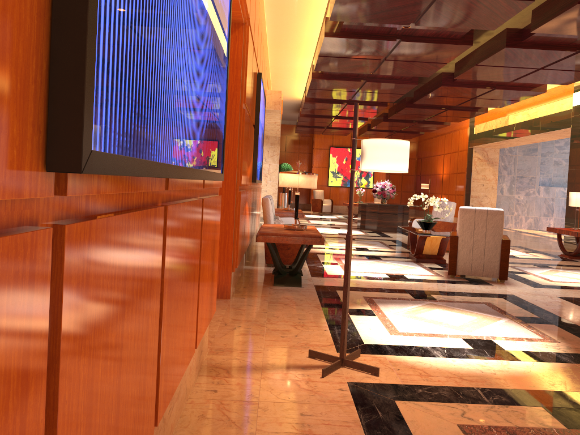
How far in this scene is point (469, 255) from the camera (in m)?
6.56

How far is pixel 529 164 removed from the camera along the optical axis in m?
17.4

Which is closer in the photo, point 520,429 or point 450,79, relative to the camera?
point 520,429

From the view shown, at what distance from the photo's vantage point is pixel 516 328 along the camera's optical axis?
4290mm

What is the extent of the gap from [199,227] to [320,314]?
7.69 ft

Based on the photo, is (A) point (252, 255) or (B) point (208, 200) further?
(A) point (252, 255)

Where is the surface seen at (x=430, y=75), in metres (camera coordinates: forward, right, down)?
(9.26, 2.59, -2.26)

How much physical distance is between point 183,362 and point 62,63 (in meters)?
1.63

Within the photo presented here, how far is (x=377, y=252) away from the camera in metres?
8.91

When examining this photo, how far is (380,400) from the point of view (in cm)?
269

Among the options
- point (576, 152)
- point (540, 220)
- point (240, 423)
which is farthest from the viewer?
point (540, 220)

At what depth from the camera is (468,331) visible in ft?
13.6

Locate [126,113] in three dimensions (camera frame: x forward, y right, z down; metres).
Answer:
(1.01, -0.33, -0.17)

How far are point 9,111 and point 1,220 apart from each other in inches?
6.1

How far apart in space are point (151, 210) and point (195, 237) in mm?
835

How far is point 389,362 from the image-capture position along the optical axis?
10.8 ft

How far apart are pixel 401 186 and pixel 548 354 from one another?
20901 millimetres

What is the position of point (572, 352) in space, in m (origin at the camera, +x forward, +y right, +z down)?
(3.72, 2.10, 1.14)

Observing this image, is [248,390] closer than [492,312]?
Yes

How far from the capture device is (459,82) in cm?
1018

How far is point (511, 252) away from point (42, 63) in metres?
10.6

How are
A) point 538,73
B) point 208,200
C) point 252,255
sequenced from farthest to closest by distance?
point 538,73
point 252,255
point 208,200

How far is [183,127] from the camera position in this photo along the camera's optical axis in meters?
1.62
